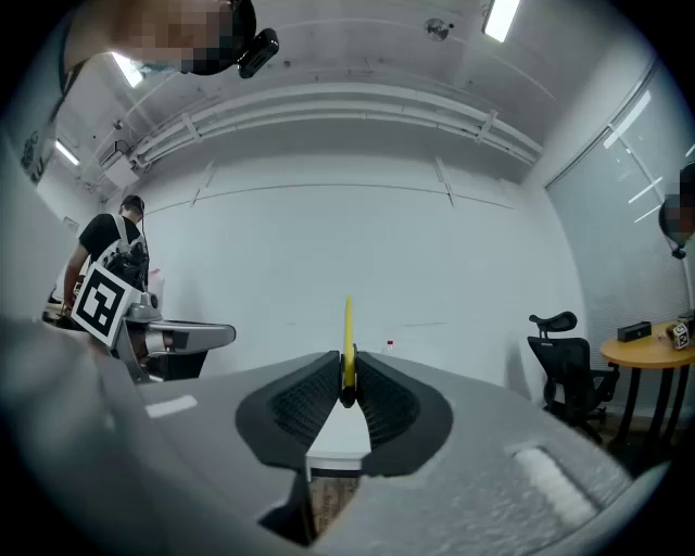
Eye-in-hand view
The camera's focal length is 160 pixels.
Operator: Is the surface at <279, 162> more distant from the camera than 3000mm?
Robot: No.
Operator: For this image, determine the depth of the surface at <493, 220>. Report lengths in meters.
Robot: 1.160m.
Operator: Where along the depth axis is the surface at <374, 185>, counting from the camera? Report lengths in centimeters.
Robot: 119.9cm.
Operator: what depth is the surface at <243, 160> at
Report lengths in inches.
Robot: 52.2in.
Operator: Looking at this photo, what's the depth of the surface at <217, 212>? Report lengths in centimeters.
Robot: 113.1cm.
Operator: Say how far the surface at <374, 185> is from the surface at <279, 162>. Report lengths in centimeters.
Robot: 91.9cm.
